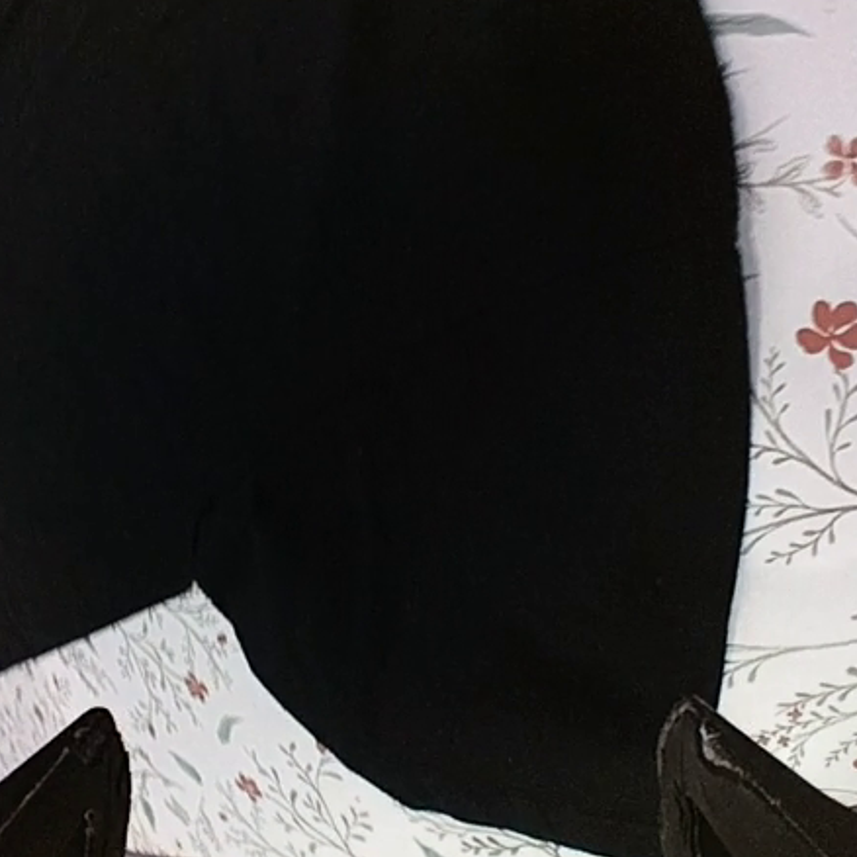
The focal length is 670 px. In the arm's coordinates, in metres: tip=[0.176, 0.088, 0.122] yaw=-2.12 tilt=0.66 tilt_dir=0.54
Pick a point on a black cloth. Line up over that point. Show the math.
Black cloth: at (312, 270)
Spot straight below the gripper: (610, 529)
Offset right in the picture ~ -0.109 m
Offset up in the picture ~ 0.079 m
Picture right, in the arm's axes = (cos(yaw), sin(yaw)) = (cos(-2.12), sin(-2.12)) = (-0.522, -0.853)
Picture up, in the arm's axes = (-sin(yaw), cos(yaw)) = (0.853, -0.522)
Move = offset right * picture right + offset up * picture up = -0.109 * (-0.522, -0.853) + 0.079 * (0.853, -0.522) = (0.124, 0.052) m
New position = tip + move = (0.176, 0.088) + (0.124, 0.052) = (0.300, 0.140) m
Distance to move = sqrt(0.124**2 + 0.052**2) = 0.134 m
Already lined up (within 0.02 m)? 0.134 >= 0.02, so no
